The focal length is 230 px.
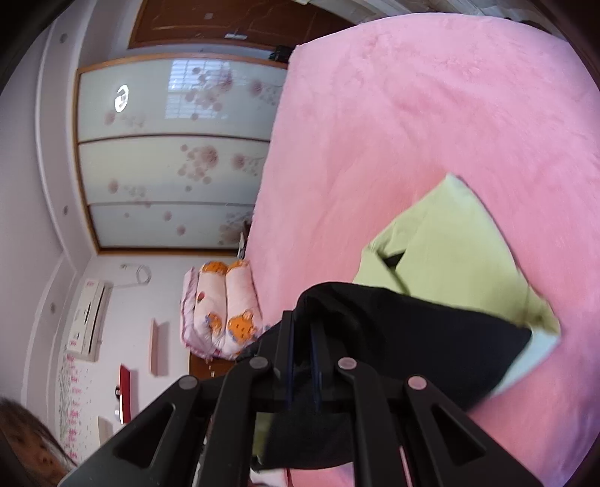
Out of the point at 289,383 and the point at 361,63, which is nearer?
the point at 289,383

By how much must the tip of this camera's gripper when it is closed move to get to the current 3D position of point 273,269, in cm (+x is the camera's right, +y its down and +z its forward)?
(-13.4, 3.1, 98.6)

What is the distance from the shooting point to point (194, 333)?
136.3 cm

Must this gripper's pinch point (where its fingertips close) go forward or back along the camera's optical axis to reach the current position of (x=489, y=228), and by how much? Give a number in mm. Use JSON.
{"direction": "forward", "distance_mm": 62}

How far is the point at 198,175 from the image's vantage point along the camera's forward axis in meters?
1.957

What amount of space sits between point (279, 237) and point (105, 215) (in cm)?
222.9

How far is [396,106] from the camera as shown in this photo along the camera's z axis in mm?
336

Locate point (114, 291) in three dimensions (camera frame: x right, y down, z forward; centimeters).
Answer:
(-195.5, 37.7, 180.9)

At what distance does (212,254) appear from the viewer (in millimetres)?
2601

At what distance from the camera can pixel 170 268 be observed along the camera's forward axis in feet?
7.419

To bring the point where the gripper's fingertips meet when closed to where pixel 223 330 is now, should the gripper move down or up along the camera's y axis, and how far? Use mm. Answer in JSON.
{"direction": "down", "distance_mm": 463}

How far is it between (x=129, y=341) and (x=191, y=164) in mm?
1718

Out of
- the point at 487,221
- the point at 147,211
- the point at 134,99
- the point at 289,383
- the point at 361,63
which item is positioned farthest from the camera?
the point at 147,211

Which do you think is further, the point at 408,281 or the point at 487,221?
the point at 408,281

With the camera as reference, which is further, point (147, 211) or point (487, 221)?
point (147, 211)

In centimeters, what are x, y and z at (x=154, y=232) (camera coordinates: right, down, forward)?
(-163.9, -25.7, 220.1)

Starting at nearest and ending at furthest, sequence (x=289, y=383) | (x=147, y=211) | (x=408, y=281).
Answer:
(x=289, y=383), (x=408, y=281), (x=147, y=211)

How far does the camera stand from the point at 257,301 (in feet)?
4.915

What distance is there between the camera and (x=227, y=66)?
1.359m

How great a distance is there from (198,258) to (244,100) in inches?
69.79

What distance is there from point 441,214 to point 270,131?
200.9 centimetres

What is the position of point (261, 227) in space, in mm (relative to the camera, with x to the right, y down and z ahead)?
(-241, -172, 1392)

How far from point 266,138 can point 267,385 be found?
7.206 feet

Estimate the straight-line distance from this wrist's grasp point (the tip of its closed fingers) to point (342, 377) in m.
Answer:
0.061

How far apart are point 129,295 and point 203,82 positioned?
212.5 centimetres

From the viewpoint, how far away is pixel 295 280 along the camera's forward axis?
32.70 inches

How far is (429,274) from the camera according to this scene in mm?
290
